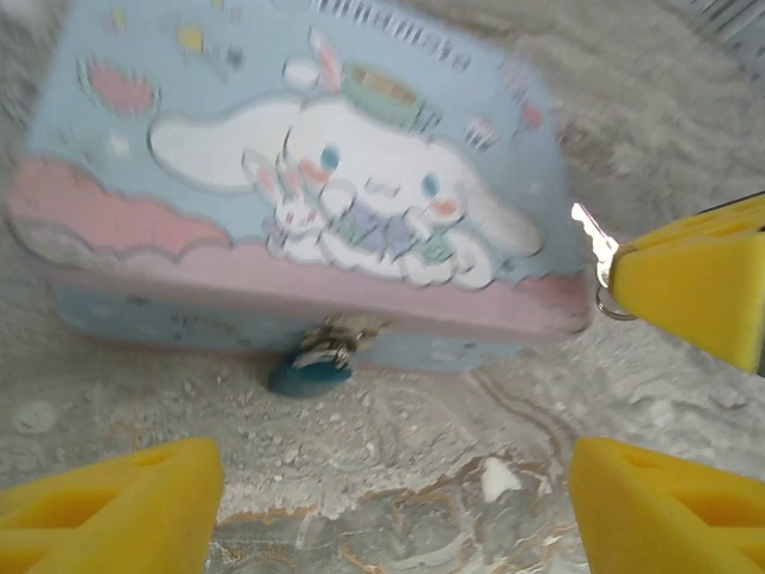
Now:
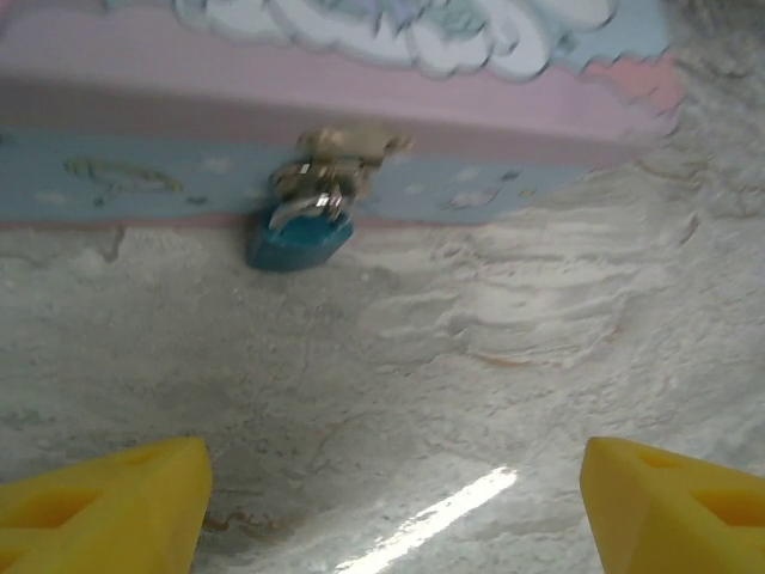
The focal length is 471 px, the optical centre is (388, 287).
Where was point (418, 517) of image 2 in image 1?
out of view
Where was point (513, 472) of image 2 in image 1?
out of view
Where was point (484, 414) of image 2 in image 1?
out of view
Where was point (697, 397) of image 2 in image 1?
out of view
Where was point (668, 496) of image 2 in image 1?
on the gripper
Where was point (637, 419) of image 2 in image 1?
out of view
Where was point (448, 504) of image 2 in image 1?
out of view
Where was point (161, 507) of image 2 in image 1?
on the gripper
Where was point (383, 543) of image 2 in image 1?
out of view
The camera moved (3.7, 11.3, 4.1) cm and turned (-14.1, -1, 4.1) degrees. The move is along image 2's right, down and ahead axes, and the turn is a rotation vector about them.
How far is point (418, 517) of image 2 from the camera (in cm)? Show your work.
Same point in image 1: out of view, so can't triangulate
Estimated depth ≈ 14.6 cm
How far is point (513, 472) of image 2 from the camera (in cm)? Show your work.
Same point in image 1: out of view, so can't triangulate
Estimated depth ≈ 16.3 cm
